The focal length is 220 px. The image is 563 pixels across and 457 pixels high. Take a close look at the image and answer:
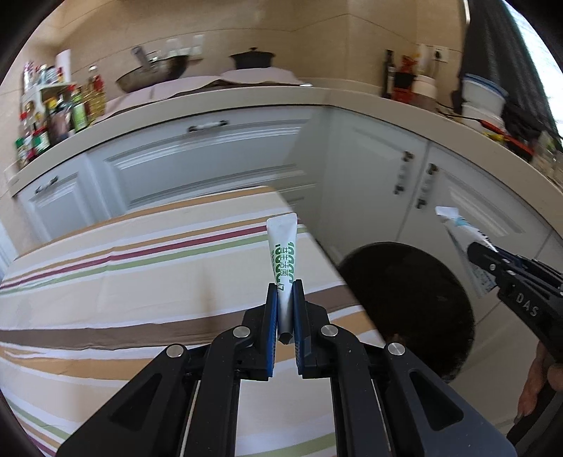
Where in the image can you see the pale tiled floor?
[499,344]

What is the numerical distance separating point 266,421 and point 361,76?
3.317 feet

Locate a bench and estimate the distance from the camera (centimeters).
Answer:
(141,280), 22.0 centimeters

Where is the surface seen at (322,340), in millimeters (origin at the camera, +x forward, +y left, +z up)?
(73, -14, -39)

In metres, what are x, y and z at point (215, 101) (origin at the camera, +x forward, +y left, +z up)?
(0.491, 0.192, 0.372)

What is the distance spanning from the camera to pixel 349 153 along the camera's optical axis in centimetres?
65.0

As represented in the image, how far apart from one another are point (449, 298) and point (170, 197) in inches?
31.40

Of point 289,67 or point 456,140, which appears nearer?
point 456,140

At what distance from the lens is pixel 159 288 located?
21.4 centimetres

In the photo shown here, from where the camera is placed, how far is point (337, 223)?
84.2cm

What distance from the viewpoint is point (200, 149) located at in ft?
1.896

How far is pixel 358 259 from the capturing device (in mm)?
366

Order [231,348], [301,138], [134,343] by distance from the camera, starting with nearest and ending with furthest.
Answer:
1. [231,348]
2. [134,343]
3. [301,138]

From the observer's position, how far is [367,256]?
37.6 cm

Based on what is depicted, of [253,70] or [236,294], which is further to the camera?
[253,70]

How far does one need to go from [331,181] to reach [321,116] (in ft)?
0.832

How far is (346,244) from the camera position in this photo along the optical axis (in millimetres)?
820

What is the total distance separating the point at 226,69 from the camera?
83.7 centimetres

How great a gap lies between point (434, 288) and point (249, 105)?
2.160 ft
